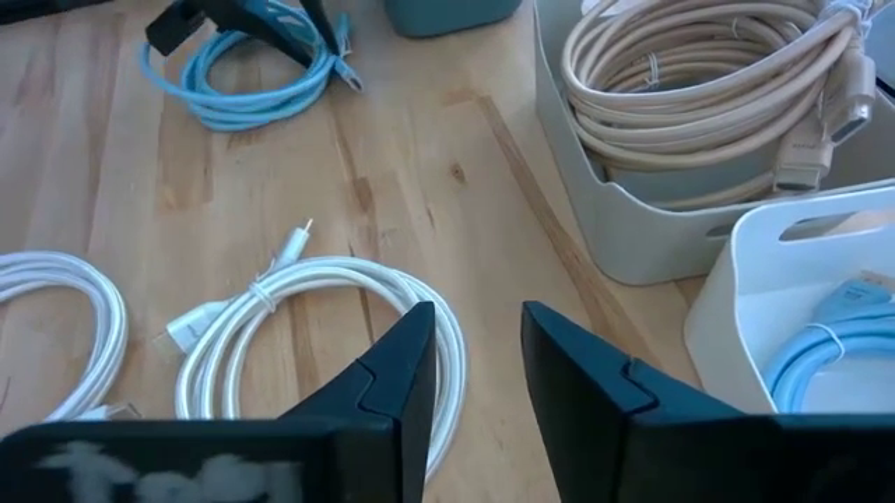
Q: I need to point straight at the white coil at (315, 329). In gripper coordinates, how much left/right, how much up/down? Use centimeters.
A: Left 8.7 cm, then down 8.2 cm
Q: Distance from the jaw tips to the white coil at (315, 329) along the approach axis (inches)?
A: 5.5 in
